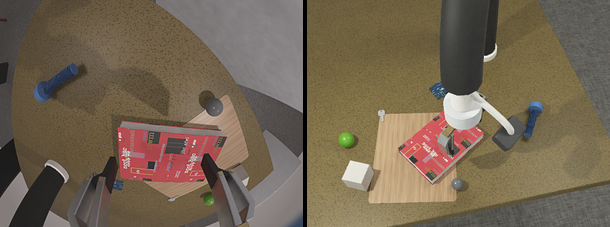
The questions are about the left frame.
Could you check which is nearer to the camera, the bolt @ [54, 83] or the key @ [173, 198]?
Should be the bolt.

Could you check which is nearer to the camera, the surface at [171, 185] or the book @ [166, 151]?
Should be the book @ [166, 151].

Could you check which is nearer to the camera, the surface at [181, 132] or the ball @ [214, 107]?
Should be the ball @ [214, 107].

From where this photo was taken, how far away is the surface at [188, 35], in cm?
Roughly 14.6 centimeters from the viewpoint.

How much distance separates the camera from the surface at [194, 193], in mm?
The depth is 295 millimeters.

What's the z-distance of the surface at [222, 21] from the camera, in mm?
I'd say 385 millimeters.

